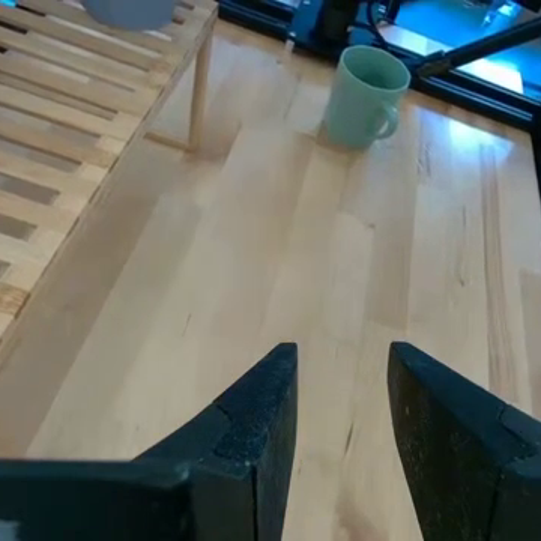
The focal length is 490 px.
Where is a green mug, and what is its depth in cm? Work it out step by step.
Position in the image: (373, 77)
Opposite edges: (353, 147), (380, 50)
Span in pixels = √((380 − 353)² + (147 − 50)²) = 101 px
True span ≈ 12.2 cm
Depth = focal length × true span / span in pixels = 490 × 12.2 / 101 = 59.2 cm
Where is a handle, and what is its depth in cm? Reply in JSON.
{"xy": [389, 110], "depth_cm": 58.7}
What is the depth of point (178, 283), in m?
0.470
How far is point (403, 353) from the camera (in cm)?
9.8
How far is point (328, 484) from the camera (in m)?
0.401
